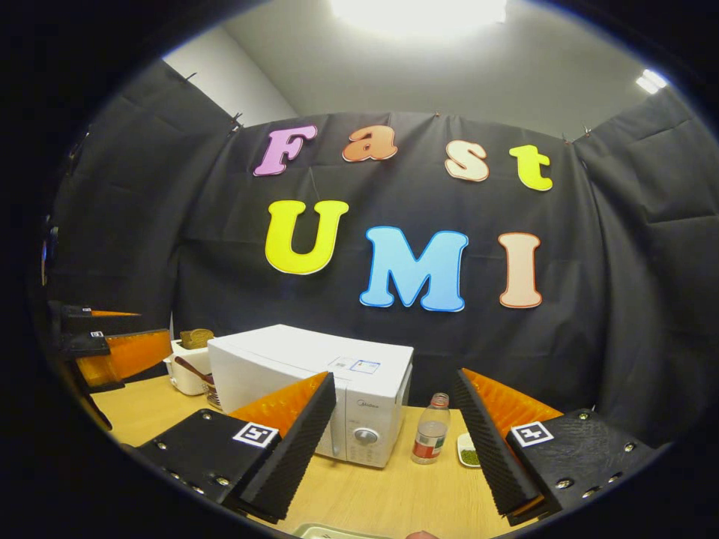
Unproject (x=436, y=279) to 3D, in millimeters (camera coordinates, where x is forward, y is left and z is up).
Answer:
(759, -251, -36)

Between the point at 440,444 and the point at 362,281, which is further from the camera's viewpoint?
the point at 362,281

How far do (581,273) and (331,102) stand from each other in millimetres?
2928

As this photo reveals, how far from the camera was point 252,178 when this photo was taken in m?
1.013

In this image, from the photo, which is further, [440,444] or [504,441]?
[440,444]

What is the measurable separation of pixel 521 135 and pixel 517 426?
1.283 meters

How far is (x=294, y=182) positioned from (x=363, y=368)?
2.874 ft

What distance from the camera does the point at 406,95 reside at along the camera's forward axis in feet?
5.912

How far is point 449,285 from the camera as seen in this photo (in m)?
0.745

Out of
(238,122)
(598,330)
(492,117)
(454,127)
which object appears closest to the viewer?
(598,330)

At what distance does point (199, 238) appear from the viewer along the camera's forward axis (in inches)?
39.18

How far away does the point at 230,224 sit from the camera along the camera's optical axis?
3.196 ft

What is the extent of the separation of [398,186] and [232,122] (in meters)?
1.280

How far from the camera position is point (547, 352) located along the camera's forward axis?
2.011 ft

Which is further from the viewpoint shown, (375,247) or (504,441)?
(375,247)

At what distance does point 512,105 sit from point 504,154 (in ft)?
3.791

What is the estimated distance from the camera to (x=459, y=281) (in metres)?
0.743

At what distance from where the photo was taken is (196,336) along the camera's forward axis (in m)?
0.525

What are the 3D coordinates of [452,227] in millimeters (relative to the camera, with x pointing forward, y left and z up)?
(778, -318, 167)

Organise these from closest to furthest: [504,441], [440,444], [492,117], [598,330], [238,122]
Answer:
[504,441] < [440,444] < [598,330] < [238,122] < [492,117]

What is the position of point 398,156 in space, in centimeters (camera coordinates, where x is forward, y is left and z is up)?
(88.0, -14.3, 52.6)

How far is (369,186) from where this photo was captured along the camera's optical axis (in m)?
0.873

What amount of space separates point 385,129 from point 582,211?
0.955 m
